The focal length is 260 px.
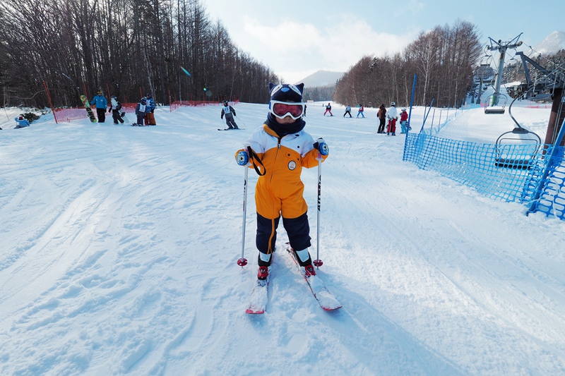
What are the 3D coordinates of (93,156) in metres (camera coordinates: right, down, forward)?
(-5.36, -0.88, 7.24)

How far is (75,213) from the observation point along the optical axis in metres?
3.85

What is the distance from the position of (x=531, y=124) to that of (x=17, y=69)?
36778 mm

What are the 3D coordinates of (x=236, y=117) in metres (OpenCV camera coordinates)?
(-3.45, -5.26, 19.02)

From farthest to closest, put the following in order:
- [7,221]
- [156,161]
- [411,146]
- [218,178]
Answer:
[411,146]
[156,161]
[218,178]
[7,221]

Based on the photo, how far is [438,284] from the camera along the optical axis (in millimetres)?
2553

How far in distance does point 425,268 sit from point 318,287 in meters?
1.30

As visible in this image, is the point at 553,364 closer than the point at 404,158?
Yes

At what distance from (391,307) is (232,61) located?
5671 centimetres

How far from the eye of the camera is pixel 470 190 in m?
5.14

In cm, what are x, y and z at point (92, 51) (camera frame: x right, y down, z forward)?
(-1644, -1188, 2214)

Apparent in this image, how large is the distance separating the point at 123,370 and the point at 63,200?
3879 millimetres

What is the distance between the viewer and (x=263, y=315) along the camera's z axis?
2137 mm

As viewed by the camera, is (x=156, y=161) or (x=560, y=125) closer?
(x=156, y=161)

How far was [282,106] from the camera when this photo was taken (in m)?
2.44

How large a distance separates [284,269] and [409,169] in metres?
5.52

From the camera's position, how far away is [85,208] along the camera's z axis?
13.2 feet

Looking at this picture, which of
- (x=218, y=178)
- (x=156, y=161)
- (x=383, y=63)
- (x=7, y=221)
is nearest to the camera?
(x=7, y=221)

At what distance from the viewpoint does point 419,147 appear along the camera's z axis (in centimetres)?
828

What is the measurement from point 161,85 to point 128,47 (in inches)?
243

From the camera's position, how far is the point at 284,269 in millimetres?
2789

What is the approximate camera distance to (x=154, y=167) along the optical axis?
6.52 metres

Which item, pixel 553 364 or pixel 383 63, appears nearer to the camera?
pixel 553 364
